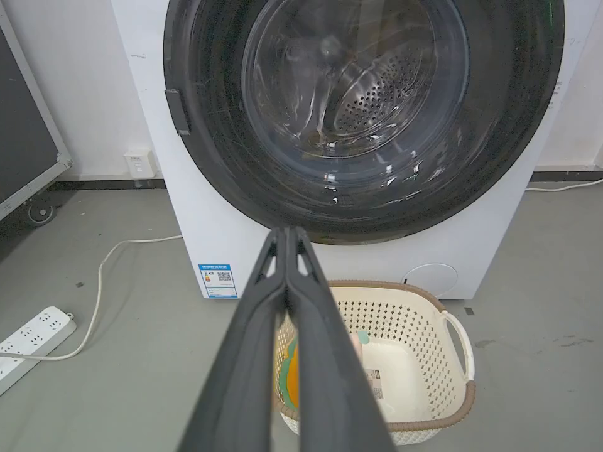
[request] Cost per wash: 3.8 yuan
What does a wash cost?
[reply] 3.8 yuan
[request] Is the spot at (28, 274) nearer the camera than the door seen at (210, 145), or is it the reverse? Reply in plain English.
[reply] Between the door seen at (210, 145) and the spot at (28, 274), the nearer to the camera turns out to be the door seen at (210, 145).
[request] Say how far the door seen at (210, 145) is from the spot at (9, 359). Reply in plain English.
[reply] The straight-line distance between the door seen at (210, 145) and the spot at (9, 359) is 25.5 inches.
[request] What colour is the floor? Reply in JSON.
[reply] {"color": "grey"}
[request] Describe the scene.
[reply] A white front-loading washing machine with a large dark round door stands on a grey floor. A cream basket with a brown rim sits in front of it, holding a few items, and a gripper reaches in from the bottom of the view. A white power strip with a cable lies on the floor to the left.
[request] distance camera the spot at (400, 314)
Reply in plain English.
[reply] Along the camera's viewing axis, the spot at (400, 314) is 23.3 inches out.
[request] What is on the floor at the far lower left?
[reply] A white power strip
